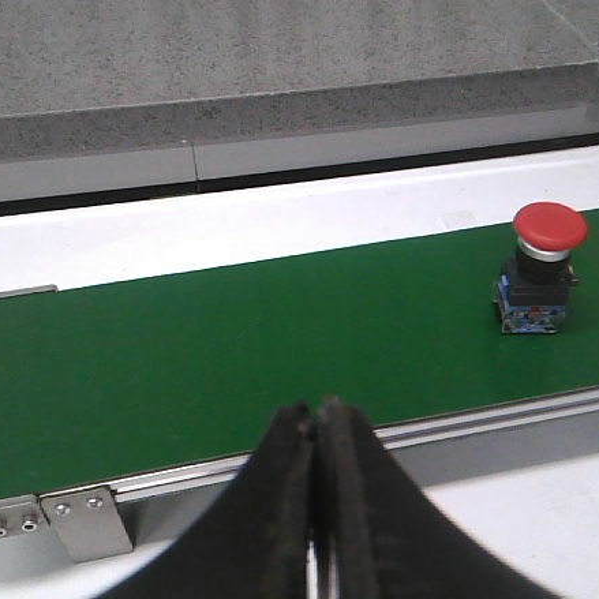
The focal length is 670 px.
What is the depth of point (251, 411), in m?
0.364
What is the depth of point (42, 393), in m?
0.375
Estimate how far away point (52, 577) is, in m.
0.370
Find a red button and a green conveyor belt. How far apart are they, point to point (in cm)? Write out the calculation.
Red button: pixel (549, 225), depth ~ 35.7 cm
Green conveyor belt: pixel (45, 392), depth ~ 37.5 cm
Gap in the image plane ~ 28.9 cm
Depth gap = 37.5 - 35.7 = 1.8 cm
Total distance = sqrt(gap in the image plane**2 + depth gap**2) = sqrt(28.9**2 + 1.8**2) = 29.0 cm
